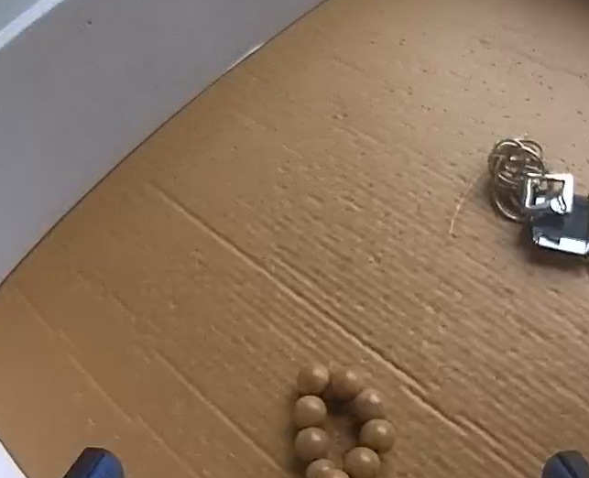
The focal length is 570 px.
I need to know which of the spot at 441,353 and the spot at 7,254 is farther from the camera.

the spot at 7,254

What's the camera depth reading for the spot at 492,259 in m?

around 0.208 m

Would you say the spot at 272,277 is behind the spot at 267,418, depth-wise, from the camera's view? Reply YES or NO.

YES

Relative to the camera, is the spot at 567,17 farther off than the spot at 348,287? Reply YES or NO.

YES

